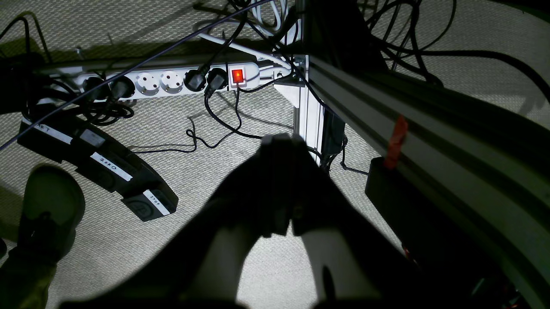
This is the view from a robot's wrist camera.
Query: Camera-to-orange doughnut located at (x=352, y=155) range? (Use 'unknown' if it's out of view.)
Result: unknown
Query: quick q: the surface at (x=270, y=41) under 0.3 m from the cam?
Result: no
